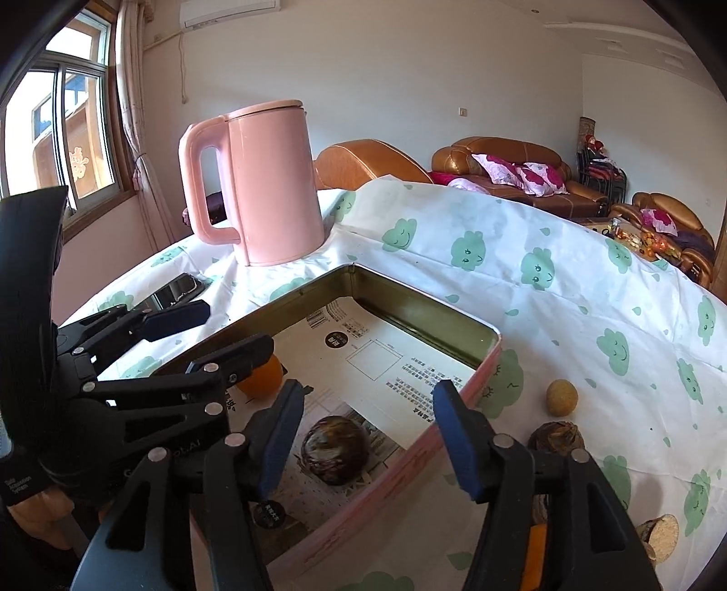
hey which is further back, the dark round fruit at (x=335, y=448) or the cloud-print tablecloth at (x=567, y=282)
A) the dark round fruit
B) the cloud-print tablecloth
B) the cloud-print tablecloth
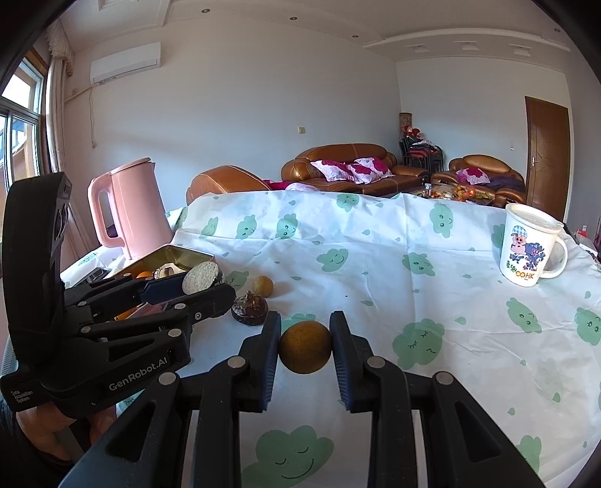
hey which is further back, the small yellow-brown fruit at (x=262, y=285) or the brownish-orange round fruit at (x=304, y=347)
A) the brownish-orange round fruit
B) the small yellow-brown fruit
B) the small yellow-brown fruit
